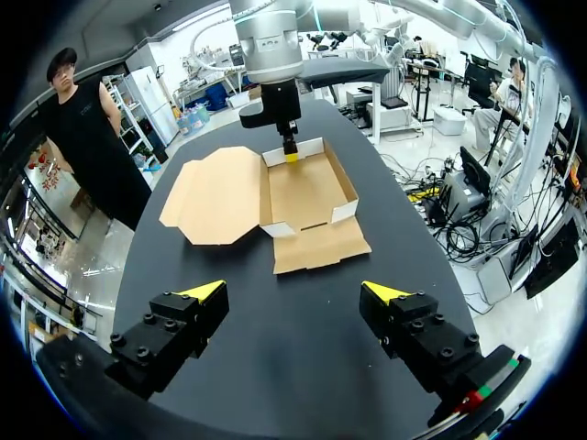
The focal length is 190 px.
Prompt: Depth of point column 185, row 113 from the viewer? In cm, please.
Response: 306.6

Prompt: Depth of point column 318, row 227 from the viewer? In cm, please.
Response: 29.9

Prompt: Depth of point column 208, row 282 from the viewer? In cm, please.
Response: 28.2

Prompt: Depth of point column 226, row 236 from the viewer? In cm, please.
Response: 25.9

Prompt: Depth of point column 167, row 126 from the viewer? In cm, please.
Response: 316.3

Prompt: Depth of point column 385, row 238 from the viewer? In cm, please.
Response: 26.4

